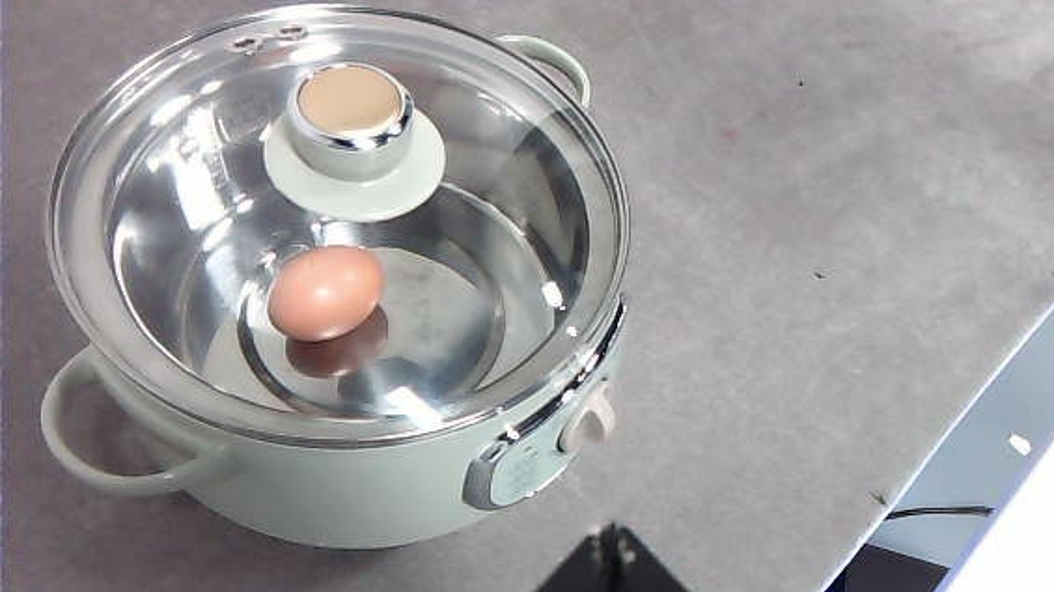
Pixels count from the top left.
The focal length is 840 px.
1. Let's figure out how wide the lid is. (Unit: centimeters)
24.3 cm
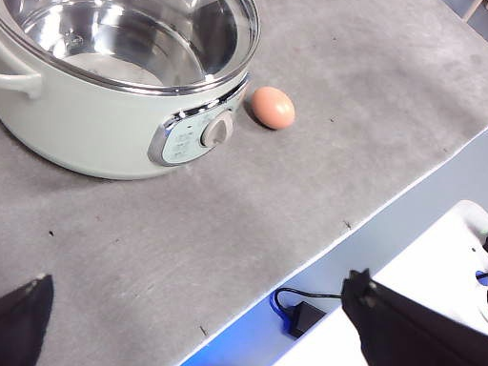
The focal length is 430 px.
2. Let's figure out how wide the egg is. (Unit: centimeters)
6.3 cm
